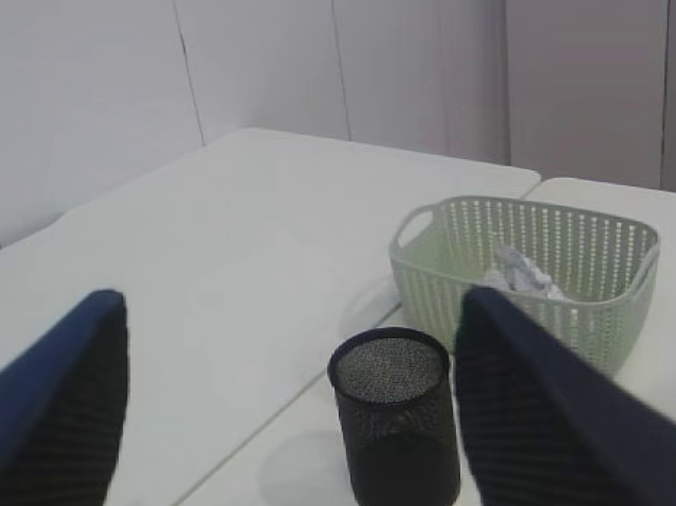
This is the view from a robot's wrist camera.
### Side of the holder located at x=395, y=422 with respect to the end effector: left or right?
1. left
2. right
2.

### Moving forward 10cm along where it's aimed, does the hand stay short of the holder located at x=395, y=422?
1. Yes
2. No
1.

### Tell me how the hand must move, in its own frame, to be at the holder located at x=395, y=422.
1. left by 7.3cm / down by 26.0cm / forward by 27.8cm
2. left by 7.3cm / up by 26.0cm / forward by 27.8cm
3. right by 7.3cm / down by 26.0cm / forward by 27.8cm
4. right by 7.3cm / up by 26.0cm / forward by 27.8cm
3.

